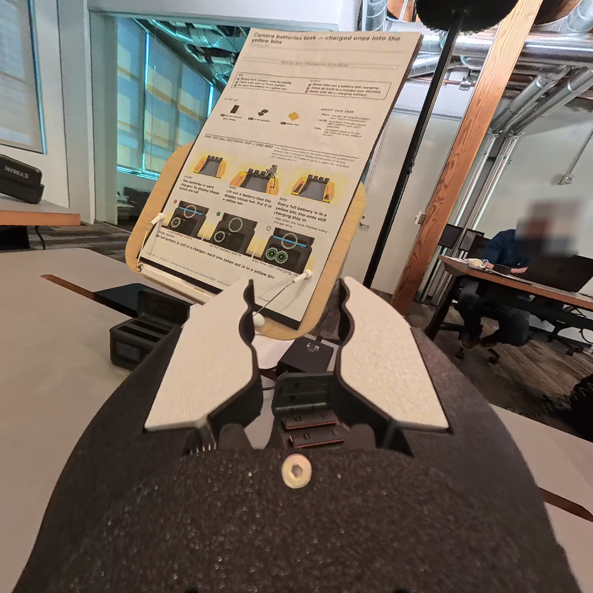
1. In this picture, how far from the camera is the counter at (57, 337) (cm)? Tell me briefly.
Maybe 34.3 centimetres.
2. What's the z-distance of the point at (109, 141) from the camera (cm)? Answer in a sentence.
It's roughly 340.1 centimetres from the lens.
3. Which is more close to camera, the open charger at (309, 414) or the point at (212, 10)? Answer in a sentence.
The open charger at (309, 414) is closest.
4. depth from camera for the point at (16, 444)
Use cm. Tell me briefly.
Depth: 21.3 centimetres.
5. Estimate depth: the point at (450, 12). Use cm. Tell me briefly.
Around 111.3 centimetres.
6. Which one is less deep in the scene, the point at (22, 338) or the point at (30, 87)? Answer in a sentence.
It looks like the point at (22, 338) is nearer.
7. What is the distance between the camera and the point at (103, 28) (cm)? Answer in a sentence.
That's 299.1 centimetres.
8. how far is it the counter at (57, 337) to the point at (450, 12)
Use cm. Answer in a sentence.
I'd say 184.2 centimetres.
